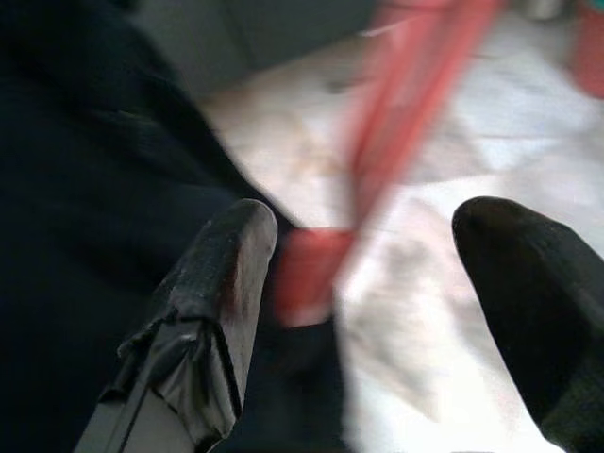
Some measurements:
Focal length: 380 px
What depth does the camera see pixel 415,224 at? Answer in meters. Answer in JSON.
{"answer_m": 0.801}

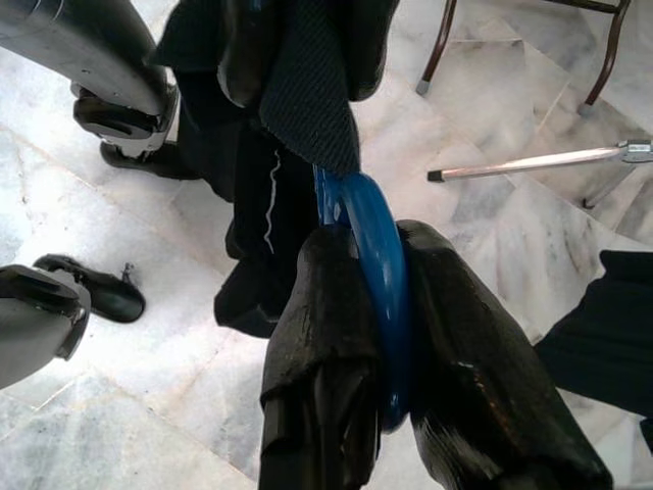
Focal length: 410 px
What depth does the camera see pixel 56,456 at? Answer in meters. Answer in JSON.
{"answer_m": 0.688}

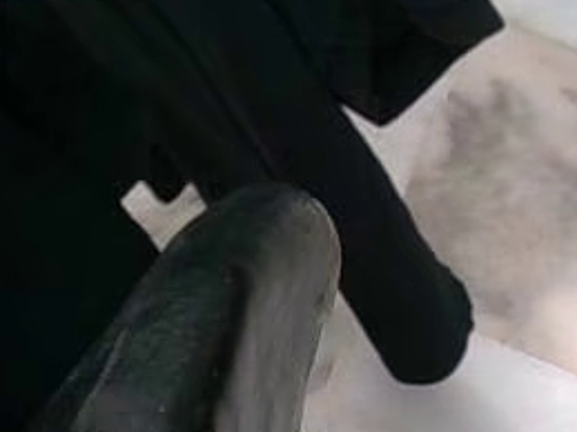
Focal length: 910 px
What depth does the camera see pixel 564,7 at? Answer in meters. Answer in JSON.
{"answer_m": 0.991}

